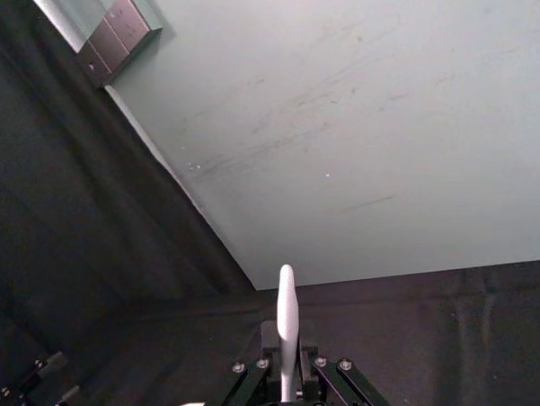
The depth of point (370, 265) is 85.1cm.
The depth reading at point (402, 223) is 75.2cm.
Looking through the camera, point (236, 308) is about 56.5cm away.
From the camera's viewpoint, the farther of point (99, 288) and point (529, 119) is point (99, 288).
